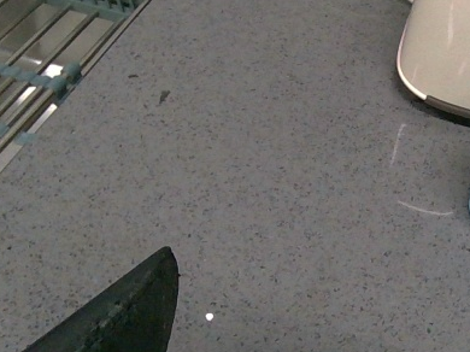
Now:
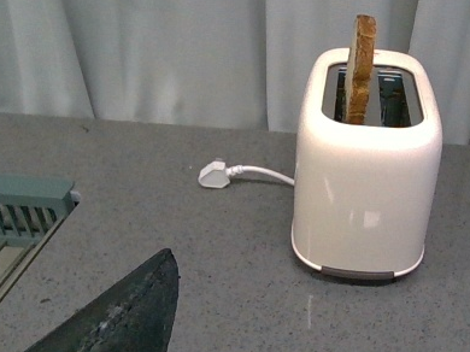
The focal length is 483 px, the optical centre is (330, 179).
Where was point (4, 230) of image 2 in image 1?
[95, 0]
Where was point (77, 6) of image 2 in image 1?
out of view
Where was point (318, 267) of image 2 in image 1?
[423, 95]
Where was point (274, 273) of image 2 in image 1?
[371, 92]
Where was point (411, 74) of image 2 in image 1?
out of view
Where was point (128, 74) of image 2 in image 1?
out of view
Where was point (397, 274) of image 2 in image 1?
out of view
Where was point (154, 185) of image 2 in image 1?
out of view
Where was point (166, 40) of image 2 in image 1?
out of view
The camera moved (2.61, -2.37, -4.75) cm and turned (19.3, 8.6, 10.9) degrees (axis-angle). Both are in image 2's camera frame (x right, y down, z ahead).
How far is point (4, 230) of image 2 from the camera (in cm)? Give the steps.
In image 1: (95, 0)
Lens distortion: too large to triangulate
Depth by eye ≈ 59.7 cm
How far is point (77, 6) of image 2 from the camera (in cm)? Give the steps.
In image 1: out of view, so can't triangulate
Depth by eye ≈ 65.5 cm
